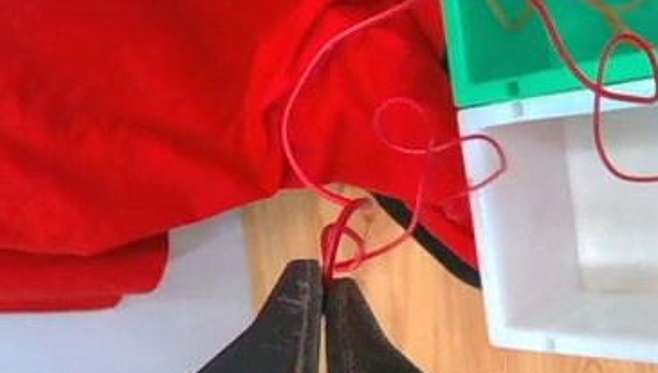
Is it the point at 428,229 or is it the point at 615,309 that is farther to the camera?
the point at 428,229

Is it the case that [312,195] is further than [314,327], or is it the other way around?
[312,195]

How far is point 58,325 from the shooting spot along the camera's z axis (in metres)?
0.561

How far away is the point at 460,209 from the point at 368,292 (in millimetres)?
142

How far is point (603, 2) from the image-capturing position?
0.398 metres

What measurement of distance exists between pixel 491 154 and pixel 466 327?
0.529ft

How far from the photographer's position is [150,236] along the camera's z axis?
539 mm

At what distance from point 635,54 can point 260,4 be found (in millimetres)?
262

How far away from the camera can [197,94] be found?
20.06 inches

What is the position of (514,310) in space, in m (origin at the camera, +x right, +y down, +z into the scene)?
(0.092, 0.062, 0.385)

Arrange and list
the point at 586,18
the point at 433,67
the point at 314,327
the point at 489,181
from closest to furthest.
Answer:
the point at 314,327
the point at 489,181
the point at 586,18
the point at 433,67

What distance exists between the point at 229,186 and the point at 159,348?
16.9cm

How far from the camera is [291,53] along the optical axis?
468 millimetres

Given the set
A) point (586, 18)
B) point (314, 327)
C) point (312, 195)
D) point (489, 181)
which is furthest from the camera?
point (312, 195)

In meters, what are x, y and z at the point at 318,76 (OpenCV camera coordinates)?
(-0.006, -0.067, 0.479)

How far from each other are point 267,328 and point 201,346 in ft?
1.826

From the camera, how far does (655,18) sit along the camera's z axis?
38.0cm

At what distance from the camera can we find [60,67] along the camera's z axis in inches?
17.67

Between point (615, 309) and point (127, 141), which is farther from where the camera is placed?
point (127, 141)

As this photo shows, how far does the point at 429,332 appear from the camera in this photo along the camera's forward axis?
527 millimetres

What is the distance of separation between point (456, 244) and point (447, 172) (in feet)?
0.142

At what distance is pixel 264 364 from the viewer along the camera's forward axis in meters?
0.096

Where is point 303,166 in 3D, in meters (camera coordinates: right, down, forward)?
(-0.017, -0.013, 0.524)
